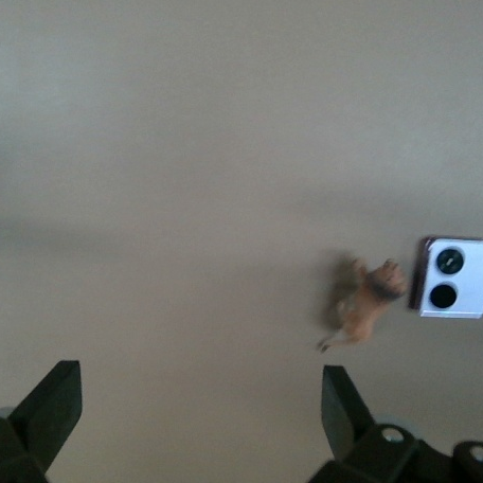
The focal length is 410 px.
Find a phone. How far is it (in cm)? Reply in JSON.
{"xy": [453, 266], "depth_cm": 43.2}
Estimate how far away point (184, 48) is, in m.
0.395
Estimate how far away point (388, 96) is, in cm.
41.2
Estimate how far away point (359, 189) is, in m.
0.431
